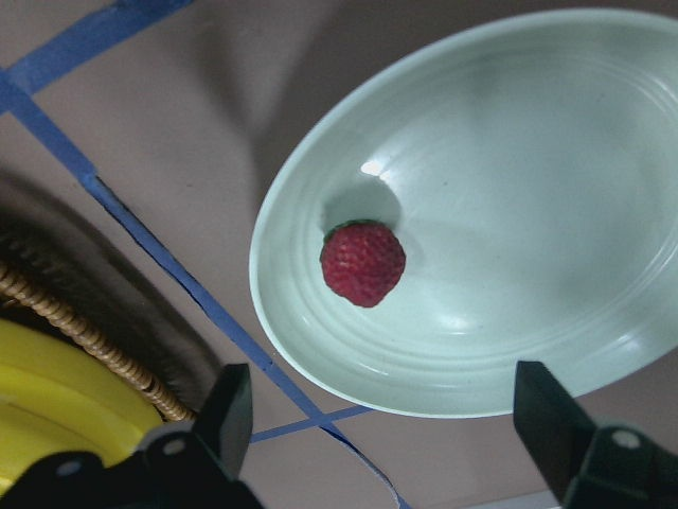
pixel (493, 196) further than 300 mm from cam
Nope
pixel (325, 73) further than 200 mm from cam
Nope
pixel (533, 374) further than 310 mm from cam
Nope
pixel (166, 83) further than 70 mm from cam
Yep
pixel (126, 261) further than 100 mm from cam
Yep
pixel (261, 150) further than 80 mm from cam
Yep
